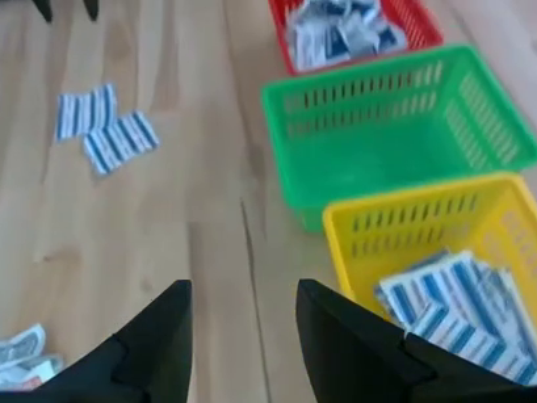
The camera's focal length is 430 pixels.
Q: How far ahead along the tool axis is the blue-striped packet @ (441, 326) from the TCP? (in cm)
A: 11.2 centimeters
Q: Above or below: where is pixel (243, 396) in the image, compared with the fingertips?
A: below
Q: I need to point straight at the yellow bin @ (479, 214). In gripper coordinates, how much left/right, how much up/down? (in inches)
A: right 6.1 inches, down 1.1 inches
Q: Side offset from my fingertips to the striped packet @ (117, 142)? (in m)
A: left 0.100 meters
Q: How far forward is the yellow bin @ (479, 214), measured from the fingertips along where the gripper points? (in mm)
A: 154 millimeters
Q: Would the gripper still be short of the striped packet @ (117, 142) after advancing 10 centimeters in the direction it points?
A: yes
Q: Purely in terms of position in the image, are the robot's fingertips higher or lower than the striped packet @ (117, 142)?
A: lower
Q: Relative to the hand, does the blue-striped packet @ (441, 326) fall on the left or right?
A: right
